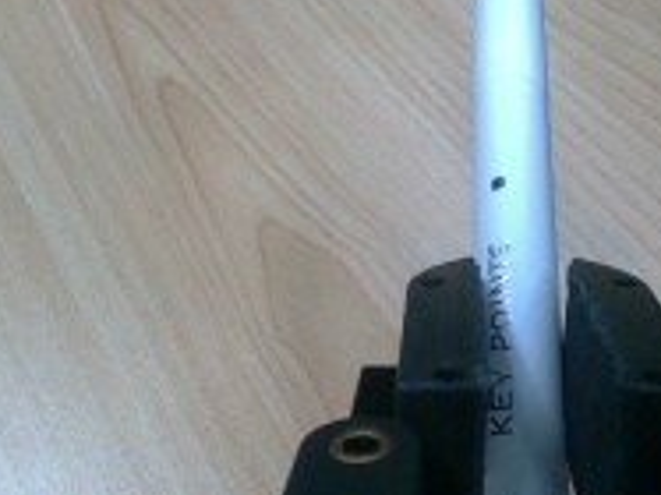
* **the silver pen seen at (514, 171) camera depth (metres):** 0.122
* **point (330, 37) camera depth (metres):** 0.234
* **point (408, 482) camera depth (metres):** 0.066
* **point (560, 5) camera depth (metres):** 0.235
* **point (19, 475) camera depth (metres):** 0.166
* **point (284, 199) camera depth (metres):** 0.200
